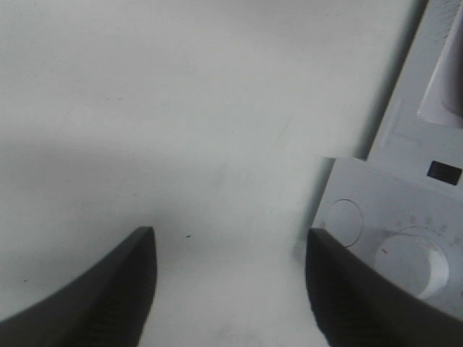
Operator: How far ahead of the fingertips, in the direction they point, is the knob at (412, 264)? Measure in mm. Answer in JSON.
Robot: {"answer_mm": 76}
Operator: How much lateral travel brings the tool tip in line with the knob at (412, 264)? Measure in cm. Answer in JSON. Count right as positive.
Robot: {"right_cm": 10.8}
